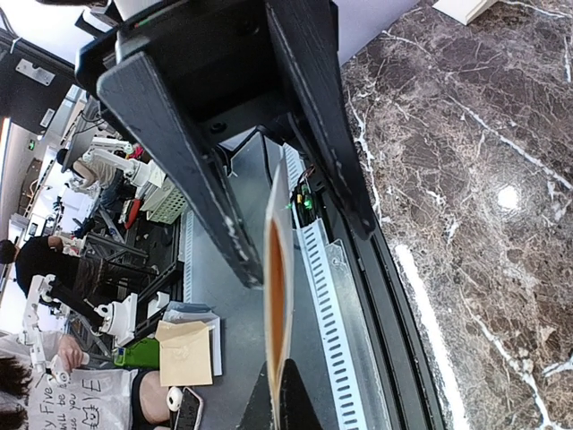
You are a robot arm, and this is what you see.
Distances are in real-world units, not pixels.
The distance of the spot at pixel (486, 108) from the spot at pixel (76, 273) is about 2.79 metres.
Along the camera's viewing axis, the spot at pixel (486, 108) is 0.31 metres out.
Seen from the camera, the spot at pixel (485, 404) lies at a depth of 0.21 metres.
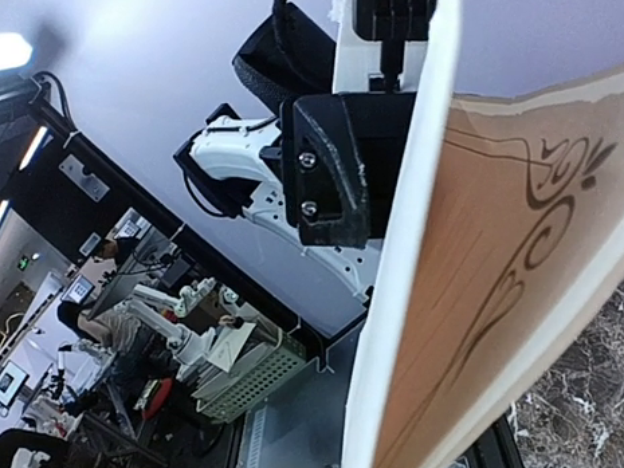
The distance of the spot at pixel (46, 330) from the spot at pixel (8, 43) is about 3.55 metres.
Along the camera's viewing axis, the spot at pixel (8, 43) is 0.55 metres out.
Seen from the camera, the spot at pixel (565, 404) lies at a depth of 0.39 metres.
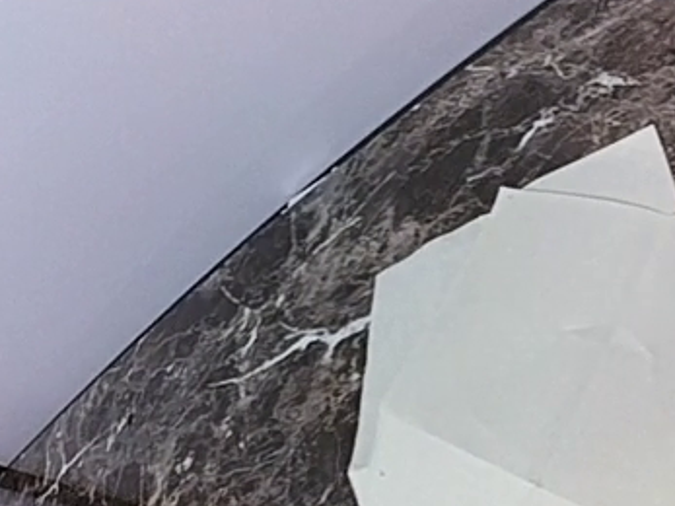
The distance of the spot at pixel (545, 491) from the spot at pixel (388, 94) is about 0.32 metres.
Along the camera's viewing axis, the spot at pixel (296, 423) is 0.40 metres out.
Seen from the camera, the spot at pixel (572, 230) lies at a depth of 0.29 metres.
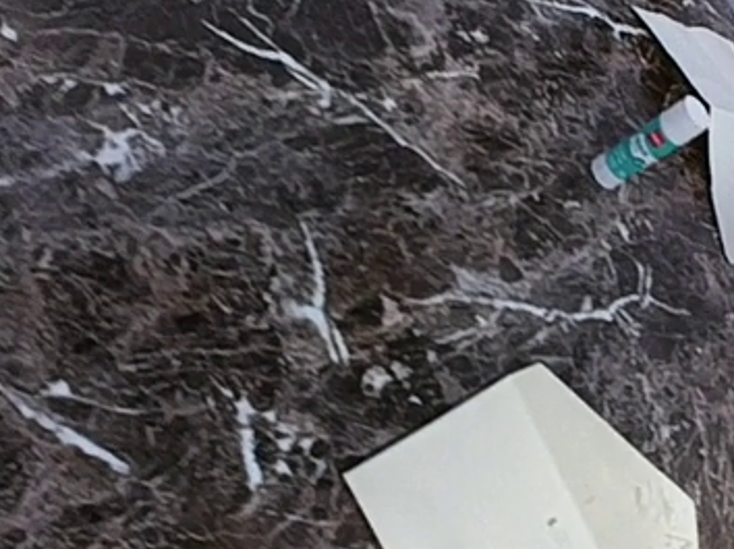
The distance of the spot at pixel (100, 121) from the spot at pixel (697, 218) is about 0.43 metres.
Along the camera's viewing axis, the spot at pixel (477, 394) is 0.36 metres out.
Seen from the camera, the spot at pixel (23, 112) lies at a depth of 0.29 metres.
